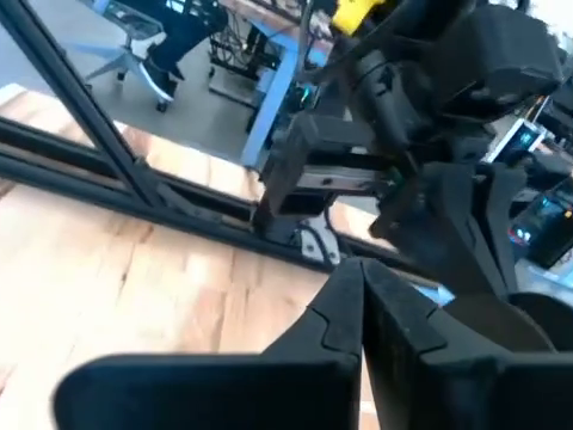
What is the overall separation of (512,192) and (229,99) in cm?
296.1

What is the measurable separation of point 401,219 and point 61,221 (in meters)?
0.34

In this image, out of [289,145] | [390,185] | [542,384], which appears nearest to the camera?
[542,384]

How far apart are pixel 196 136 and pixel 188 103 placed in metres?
0.44

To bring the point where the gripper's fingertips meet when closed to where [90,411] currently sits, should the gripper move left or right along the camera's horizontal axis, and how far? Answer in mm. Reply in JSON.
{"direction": "left", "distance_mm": 39}

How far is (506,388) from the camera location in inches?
1.33

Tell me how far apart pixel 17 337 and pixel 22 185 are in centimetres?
18.0

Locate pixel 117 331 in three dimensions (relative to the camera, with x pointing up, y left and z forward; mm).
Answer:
(-94, 135, 324)

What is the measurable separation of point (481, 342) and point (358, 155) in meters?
0.13

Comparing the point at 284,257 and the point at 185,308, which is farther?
the point at 284,257

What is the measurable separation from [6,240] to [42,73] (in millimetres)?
147

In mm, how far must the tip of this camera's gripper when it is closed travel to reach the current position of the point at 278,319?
306

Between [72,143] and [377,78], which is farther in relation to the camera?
[72,143]

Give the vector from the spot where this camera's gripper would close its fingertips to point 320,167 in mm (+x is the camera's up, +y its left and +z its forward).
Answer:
(39, 6, 61)

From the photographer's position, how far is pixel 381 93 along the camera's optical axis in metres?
0.22

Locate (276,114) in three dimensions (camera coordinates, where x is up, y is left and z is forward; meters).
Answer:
(0.551, 0.050, 2.109)

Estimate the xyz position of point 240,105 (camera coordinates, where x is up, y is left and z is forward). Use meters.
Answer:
(0.838, 0.343, 2.986)

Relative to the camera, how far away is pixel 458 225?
17.6cm

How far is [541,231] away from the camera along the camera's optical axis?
116.50 inches

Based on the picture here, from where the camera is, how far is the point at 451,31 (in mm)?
181

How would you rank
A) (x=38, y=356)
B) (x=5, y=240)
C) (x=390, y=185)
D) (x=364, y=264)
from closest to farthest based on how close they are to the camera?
(x=364, y=264), (x=390, y=185), (x=38, y=356), (x=5, y=240)

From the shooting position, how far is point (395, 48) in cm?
22.8

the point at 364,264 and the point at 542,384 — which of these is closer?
the point at 542,384

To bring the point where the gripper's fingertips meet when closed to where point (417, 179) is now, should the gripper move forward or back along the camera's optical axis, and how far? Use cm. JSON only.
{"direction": "forward", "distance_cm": 7.4}

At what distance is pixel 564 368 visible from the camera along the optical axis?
1.25 inches

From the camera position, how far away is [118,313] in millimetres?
337

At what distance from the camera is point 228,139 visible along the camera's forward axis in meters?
2.47
